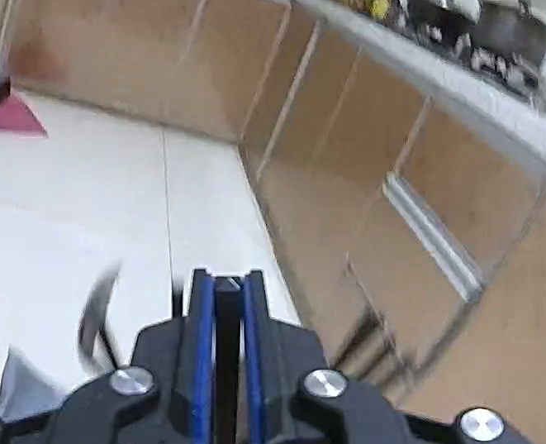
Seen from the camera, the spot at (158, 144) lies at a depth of 6.9 feet.
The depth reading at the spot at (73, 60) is 6.5 feet.
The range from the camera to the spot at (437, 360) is 3.0 feet.
